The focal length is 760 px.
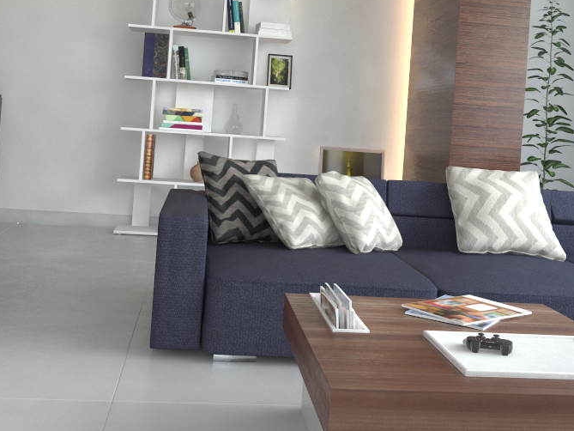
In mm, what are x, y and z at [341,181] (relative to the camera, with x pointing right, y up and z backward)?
(238, 148, -3295)

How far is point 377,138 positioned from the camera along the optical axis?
5742 mm

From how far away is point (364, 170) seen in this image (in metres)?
5.74

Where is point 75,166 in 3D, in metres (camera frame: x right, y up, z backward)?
(-1.54, 0.36, -5.52)

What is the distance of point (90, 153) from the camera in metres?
5.51

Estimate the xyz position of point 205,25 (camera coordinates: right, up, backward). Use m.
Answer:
(-0.61, 1.40, -5.49)

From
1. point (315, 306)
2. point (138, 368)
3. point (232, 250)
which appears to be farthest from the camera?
point (232, 250)

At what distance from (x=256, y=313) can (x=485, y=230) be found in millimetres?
1243

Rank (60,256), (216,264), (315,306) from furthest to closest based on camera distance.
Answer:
(60,256) → (216,264) → (315,306)

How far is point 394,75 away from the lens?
5696 mm

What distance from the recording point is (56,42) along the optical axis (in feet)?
17.7

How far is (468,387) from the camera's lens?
61.2 inches

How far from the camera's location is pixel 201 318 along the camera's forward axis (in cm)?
271

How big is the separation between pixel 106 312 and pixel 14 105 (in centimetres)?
275

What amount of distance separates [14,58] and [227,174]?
2.83 m

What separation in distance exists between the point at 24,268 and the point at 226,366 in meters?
1.78

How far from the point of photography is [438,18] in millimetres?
4915

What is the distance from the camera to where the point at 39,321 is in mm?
3056

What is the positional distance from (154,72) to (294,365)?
310 cm

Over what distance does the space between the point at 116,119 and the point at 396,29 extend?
2211 millimetres

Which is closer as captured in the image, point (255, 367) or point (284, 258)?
point (255, 367)

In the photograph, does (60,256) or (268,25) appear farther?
(268,25)

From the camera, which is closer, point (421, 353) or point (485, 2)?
point (421, 353)
